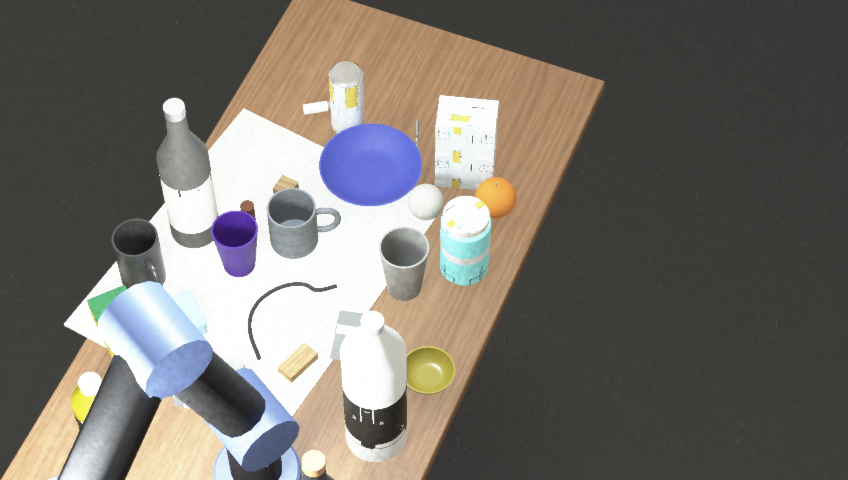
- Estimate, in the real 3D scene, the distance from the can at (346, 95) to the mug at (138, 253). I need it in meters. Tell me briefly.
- Around 0.40 m.
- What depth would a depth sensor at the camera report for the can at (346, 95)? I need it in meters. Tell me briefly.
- 2.76 m, roughly.
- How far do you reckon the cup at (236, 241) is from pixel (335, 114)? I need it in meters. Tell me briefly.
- Roughly 0.27 m in a straight line.
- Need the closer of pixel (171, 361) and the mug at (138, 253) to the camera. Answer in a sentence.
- Pixel (171, 361) is the nearer one.
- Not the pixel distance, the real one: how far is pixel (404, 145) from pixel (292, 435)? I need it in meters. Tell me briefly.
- Close to 0.63 m.
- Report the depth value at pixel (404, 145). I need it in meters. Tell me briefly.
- About 2.82 m from the camera.
